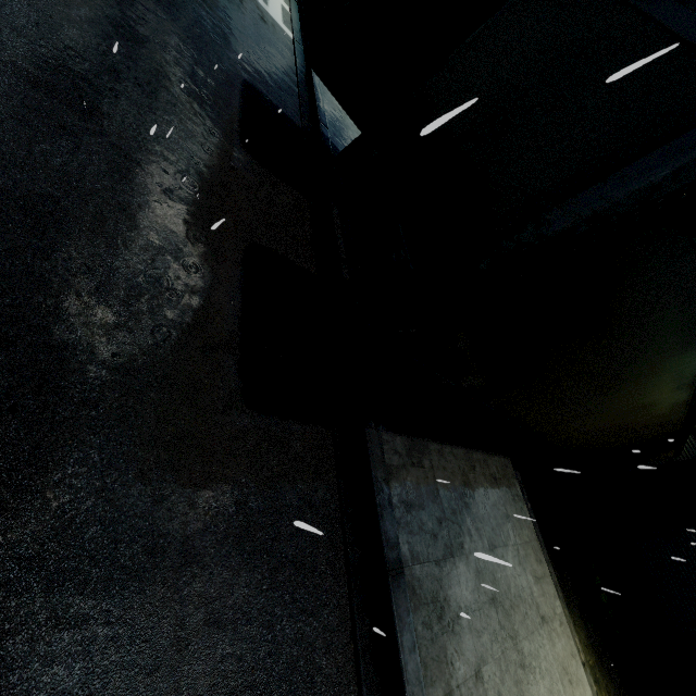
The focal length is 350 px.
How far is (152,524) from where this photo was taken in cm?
284

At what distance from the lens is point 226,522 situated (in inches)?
129

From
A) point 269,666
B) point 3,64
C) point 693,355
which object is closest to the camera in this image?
point 269,666

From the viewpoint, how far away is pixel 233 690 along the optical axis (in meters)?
2.74

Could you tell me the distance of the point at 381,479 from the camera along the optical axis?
468 cm

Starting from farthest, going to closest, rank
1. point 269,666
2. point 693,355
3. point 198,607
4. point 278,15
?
point 278,15, point 693,355, point 269,666, point 198,607

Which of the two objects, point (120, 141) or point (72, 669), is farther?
point (120, 141)

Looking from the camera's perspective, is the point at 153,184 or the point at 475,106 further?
the point at 153,184

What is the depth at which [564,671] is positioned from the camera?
19.6 feet

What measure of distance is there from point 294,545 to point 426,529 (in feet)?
7.18

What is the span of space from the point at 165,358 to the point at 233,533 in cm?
183

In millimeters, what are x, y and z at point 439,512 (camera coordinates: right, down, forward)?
(1416, 2539, 5363)

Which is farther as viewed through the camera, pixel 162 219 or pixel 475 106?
pixel 162 219

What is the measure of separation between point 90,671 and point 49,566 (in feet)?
2.36

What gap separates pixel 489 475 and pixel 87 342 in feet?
23.7

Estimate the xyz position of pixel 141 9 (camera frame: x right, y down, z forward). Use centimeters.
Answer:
(-353, -580, 596)

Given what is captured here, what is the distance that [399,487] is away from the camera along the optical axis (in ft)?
16.1

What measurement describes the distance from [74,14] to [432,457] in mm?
8293

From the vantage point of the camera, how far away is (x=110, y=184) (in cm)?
396

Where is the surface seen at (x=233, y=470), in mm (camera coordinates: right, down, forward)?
(-1166, 1244, 3537)

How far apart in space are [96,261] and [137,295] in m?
0.47

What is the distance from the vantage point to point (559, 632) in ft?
21.2

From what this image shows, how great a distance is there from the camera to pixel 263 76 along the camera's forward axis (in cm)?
848
